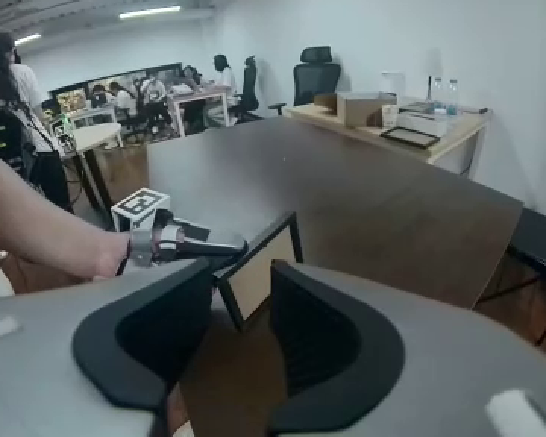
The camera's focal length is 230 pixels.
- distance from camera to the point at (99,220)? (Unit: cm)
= 147.9
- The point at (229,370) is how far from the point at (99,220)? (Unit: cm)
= 174.8
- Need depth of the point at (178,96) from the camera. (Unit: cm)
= 227.5
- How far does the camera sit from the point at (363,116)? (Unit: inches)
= 34.8
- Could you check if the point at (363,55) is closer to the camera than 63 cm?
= nope
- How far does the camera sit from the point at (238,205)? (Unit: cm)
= 52.0
